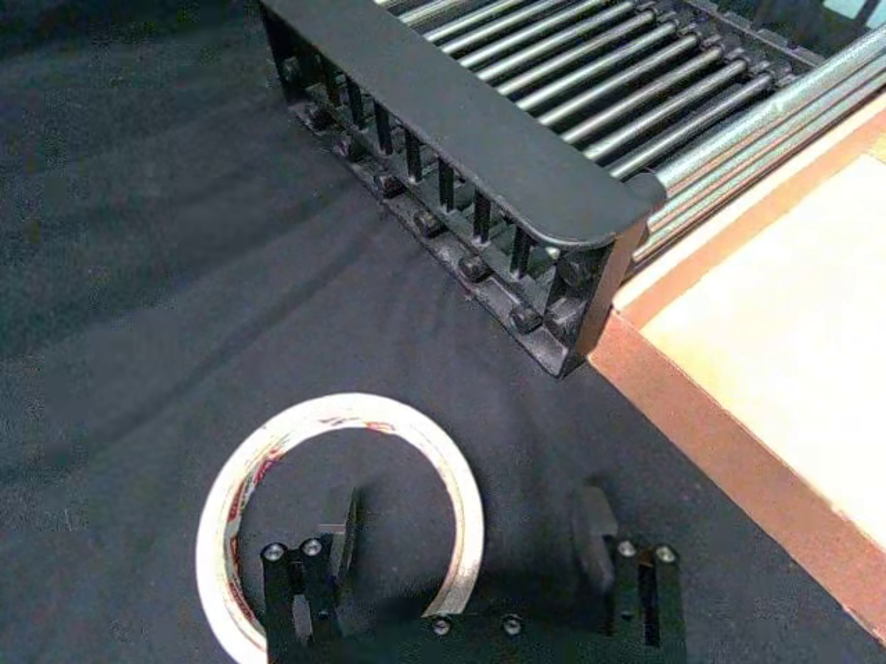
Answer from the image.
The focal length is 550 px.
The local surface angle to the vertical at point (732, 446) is 0°.
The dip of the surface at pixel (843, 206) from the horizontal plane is 0°.
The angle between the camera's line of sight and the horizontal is 58°.
